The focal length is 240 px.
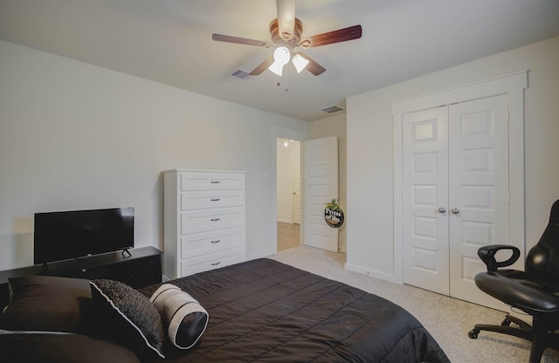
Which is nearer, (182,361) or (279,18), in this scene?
(182,361)

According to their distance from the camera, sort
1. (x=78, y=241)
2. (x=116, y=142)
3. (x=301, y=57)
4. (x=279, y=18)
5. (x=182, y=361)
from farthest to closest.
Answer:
(x=116, y=142), (x=78, y=241), (x=301, y=57), (x=279, y=18), (x=182, y=361)

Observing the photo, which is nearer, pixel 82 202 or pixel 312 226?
pixel 82 202

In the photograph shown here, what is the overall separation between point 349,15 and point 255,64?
109 centimetres

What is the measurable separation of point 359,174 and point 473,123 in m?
1.40

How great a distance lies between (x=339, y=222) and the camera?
4.23 metres

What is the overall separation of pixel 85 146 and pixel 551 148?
15.0 ft

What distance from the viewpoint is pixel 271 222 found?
431 cm

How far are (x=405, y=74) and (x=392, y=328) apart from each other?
274 centimetres

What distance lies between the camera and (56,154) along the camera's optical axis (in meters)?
2.41

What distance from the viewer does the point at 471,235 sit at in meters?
2.57

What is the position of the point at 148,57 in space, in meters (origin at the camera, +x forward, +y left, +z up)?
(2.43, 1.33, 1.27)

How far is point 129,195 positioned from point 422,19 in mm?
3386

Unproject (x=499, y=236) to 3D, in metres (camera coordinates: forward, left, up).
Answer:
(2.41, -2.22, -0.56)

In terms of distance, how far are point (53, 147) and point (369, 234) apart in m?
3.84

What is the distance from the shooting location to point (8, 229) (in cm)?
217

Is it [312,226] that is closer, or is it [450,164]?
[450,164]

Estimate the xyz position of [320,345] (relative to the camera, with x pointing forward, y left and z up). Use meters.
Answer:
(1.07, -0.19, -0.73)

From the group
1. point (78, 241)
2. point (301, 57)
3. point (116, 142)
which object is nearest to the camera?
point (301, 57)

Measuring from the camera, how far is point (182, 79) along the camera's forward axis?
2973 mm

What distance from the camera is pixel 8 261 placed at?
85.4 inches

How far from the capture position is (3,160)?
2.16 metres

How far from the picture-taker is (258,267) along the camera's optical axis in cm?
205
